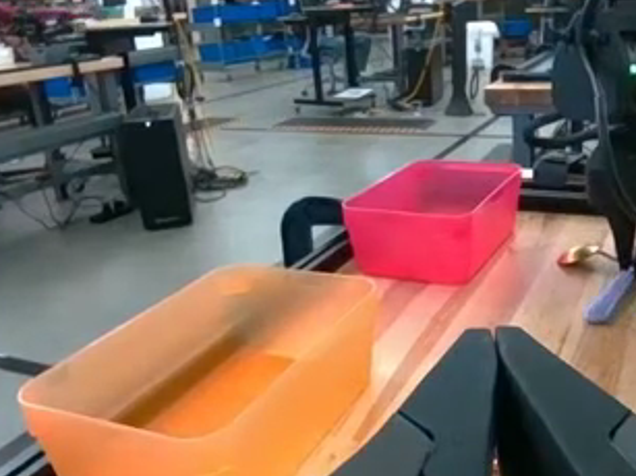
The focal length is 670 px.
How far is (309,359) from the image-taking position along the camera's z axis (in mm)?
370

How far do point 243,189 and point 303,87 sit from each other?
208.0 centimetres

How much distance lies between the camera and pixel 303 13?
17.316 ft

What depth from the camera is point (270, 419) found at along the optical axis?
0.34 meters

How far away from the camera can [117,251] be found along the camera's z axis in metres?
3.57

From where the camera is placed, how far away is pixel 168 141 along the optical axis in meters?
3.81

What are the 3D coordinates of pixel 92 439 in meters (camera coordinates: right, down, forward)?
(-0.100, 0.091, 0.324)

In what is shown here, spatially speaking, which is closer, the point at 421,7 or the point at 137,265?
the point at 137,265

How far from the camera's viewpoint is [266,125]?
592.1 centimetres

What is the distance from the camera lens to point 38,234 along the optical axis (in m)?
3.98

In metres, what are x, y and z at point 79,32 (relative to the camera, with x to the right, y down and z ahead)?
(-1.229, -1.088, 3.812)

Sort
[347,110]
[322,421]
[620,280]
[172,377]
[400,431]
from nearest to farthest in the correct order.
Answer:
[400,431] < [322,421] < [172,377] < [620,280] < [347,110]

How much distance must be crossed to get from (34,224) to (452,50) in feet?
10.29

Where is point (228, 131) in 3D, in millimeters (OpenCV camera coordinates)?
(-713, -892, 5843)

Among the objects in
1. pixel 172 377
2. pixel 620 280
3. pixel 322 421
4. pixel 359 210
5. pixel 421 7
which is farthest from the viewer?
pixel 421 7

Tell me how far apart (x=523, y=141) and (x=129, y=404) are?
1571 mm

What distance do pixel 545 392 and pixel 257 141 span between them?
5.48 meters

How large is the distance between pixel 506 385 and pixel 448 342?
42.1 cm

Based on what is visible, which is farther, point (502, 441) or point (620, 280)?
point (620, 280)

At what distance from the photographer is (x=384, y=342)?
507mm

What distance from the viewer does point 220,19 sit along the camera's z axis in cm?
545.3

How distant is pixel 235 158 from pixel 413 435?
5.09 m

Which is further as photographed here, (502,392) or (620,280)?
(620,280)
